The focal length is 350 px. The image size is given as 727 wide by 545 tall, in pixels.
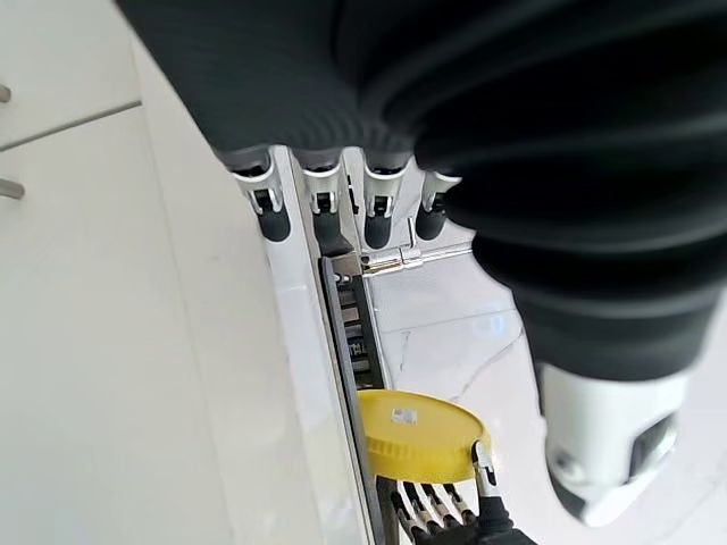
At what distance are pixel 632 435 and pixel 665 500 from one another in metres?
0.94

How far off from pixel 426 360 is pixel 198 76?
27.91 inches

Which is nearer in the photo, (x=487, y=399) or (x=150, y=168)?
(x=150, y=168)

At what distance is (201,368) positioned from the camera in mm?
176

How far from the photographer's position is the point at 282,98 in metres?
0.07

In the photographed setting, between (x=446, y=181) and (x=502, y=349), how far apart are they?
645 millimetres

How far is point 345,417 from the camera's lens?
8.48 inches

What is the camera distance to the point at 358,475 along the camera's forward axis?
220 mm

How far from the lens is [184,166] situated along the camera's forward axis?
0.17 m

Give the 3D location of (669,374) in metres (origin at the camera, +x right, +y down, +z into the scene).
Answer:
(0.053, 0.015, 0.063)

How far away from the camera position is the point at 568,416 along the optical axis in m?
0.08

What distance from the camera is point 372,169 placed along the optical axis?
0.463ft

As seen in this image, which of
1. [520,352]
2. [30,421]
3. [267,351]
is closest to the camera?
[267,351]

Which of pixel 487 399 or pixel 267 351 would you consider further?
pixel 487 399

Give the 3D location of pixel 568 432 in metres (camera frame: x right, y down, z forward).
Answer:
(0.043, 0.031, 0.078)

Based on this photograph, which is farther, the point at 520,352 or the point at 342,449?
the point at 520,352

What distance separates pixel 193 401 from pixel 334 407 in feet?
0.28

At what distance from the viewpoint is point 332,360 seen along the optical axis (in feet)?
0.70

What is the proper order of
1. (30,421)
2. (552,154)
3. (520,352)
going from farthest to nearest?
(520,352) → (30,421) → (552,154)

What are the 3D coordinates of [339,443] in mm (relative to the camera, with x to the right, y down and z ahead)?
(-18, 86, 201)

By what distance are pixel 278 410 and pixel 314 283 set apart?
71 mm

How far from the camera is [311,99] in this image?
0.07 meters

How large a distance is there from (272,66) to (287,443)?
0.16 meters
